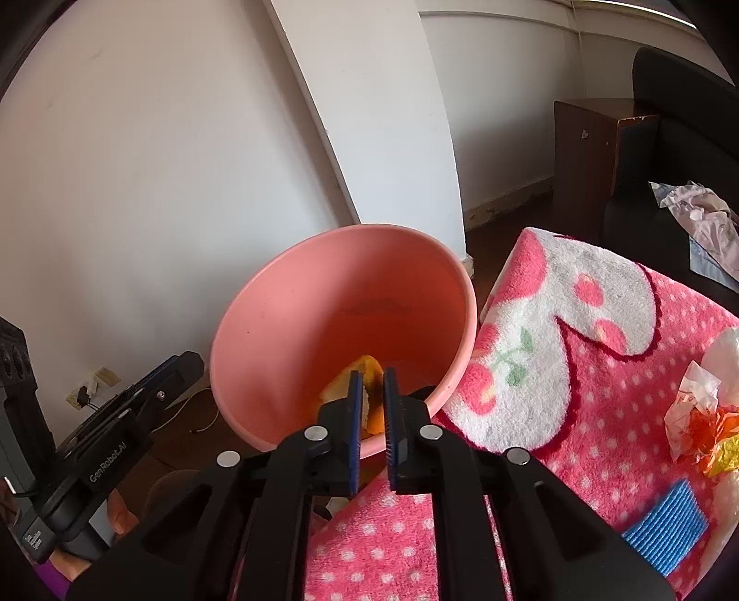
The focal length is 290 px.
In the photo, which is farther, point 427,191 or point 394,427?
point 427,191

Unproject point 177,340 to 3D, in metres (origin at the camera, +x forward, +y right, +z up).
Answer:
(0.773, -0.637, -0.121)

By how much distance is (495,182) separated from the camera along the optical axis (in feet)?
3.221

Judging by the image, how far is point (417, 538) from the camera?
121 millimetres

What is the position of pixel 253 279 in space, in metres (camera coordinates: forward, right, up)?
(0.279, -0.123, 0.026)

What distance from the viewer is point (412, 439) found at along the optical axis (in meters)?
0.079

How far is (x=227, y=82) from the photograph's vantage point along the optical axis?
0.410m

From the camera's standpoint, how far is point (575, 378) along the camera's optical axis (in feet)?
0.507

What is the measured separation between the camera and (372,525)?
0.422 feet

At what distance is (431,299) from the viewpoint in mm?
279

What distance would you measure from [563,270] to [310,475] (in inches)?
9.62

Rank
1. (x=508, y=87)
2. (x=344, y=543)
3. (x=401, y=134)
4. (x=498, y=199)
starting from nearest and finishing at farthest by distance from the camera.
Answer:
1. (x=344, y=543)
2. (x=401, y=134)
3. (x=508, y=87)
4. (x=498, y=199)

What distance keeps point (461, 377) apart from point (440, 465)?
0.118m

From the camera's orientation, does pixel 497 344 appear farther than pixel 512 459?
Yes

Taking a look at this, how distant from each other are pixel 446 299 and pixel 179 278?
0.727 m

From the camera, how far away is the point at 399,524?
0.418 feet

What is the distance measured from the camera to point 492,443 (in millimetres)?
149

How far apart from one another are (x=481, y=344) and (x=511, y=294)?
2.09 inches

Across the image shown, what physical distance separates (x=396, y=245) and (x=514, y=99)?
3.253ft

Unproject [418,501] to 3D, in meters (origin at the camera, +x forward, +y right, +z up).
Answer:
(0.134, 0.027, -0.114)

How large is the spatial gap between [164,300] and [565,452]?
912 millimetres

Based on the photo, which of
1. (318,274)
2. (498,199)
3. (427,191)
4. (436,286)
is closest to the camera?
(436,286)
